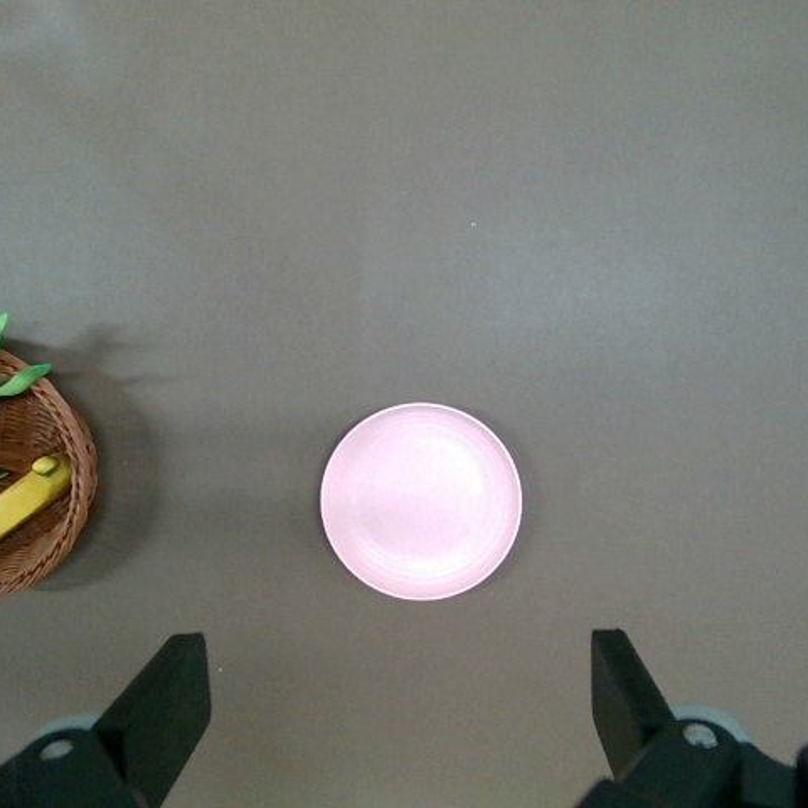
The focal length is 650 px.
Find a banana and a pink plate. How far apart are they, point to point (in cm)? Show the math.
Banana: at (44, 483), depth ~ 60.5 cm
Pink plate: at (423, 489), depth ~ 65.2 cm
Offset across the image ~ 35.3 cm
Depth offset = 65.2 - 60.5 = 4.7 cm
Total distance = sqrt(offset across the image**2 + depth offset**2) = sqrt(35.3**2 + 4.7**2) = 35.6 cm
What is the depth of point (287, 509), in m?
0.666
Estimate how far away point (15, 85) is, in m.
0.631
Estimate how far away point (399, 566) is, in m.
0.656
